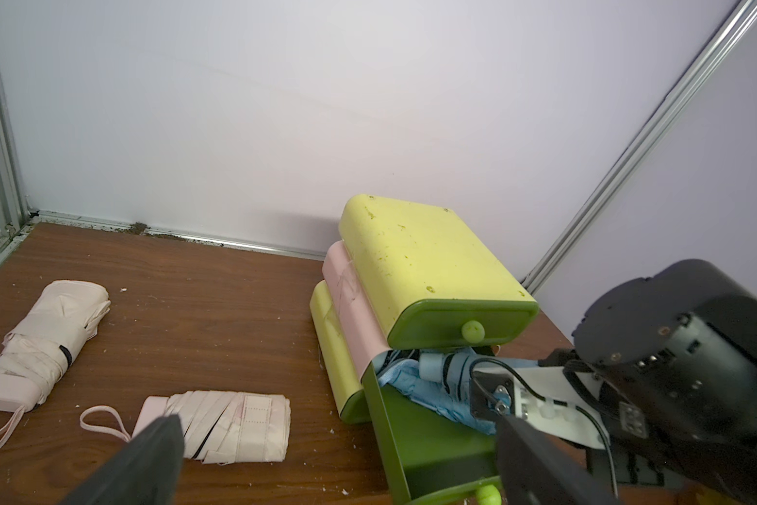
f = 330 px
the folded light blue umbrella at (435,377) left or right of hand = right
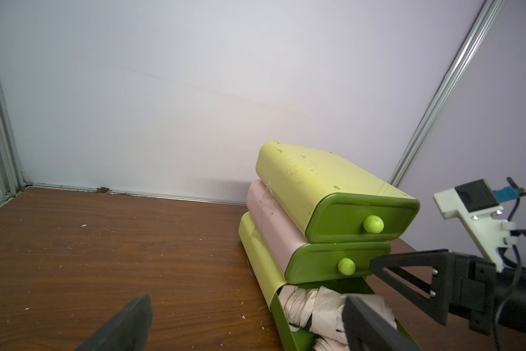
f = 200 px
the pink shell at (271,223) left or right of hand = right
